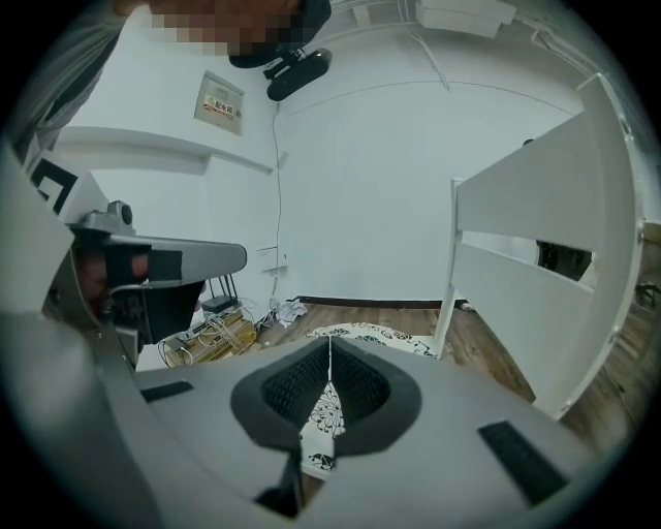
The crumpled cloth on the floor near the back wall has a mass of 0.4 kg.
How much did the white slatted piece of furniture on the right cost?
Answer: Can't tell from the photo.
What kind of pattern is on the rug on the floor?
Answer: Dark, swirling floral shapes
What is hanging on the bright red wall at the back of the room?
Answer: The back wall isn't red; it is white, with a thin cable running down it.
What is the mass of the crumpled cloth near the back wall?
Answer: The crumpled cloth has a mass of 0.4 kg.
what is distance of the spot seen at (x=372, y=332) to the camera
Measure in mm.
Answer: The spot seen at (x=372, y=332) sits about 421 mm away.
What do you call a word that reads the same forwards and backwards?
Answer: A word that reads the same in both directions is called a palindrome.
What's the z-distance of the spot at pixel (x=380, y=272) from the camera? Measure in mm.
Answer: Roughly 1293 mm.
